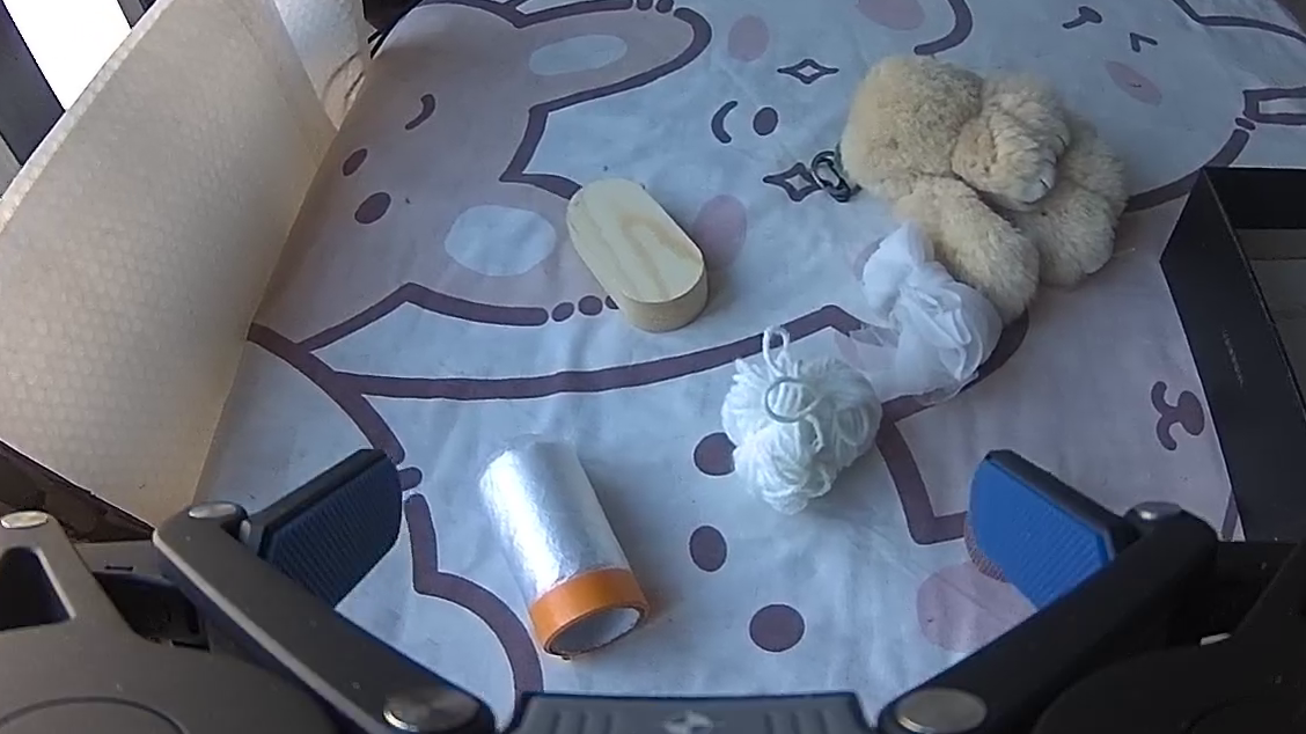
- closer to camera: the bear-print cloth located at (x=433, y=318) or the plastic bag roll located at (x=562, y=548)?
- It looks like the plastic bag roll is nearer.
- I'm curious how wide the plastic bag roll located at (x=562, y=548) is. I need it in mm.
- It's about 41 mm across.
